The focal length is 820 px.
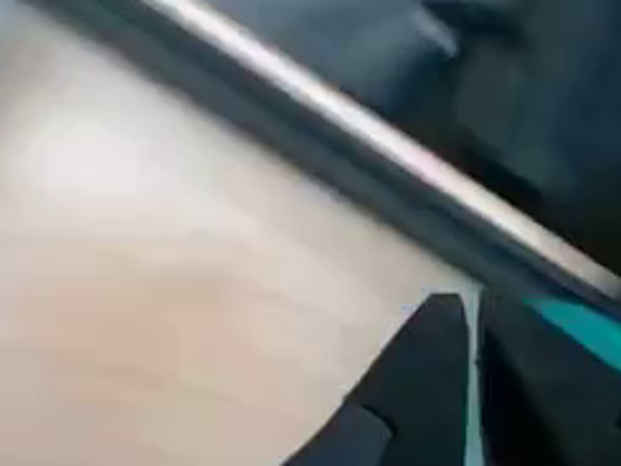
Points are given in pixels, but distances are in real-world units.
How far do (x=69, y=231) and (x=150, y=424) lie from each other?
7.4cm

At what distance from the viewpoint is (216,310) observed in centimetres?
30.9

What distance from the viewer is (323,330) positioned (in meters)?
0.318

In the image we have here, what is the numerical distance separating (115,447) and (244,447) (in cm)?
4.5

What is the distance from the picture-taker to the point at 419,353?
0.083 m

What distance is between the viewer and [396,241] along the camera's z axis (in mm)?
324

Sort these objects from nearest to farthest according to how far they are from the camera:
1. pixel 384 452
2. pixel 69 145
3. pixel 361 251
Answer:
1. pixel 384 452
2. pixel 69 145
3. pixel 361 251

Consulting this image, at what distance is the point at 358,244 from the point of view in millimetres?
320

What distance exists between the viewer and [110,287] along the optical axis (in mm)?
302

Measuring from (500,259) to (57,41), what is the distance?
18.3cm

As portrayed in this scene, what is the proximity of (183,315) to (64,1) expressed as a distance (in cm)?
11.9

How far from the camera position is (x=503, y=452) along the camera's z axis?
0.083 metres

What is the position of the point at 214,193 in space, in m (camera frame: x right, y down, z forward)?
(-0.035, -0.015, 0.309)

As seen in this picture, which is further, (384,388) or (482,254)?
(482,254)

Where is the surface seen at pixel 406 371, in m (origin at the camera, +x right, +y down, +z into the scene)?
(0.009, 0.013, 0.079)

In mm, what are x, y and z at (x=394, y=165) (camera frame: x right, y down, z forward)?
(32, -26, 309)

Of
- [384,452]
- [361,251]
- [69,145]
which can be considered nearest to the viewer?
[384,452]

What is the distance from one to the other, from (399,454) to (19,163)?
0.258 m

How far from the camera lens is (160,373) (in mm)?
305

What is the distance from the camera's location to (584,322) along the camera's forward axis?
0.273 metres

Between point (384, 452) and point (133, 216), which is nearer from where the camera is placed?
point (384, 452)

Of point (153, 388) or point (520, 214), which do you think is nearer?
point (153, 388)

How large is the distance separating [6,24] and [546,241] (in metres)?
0.218
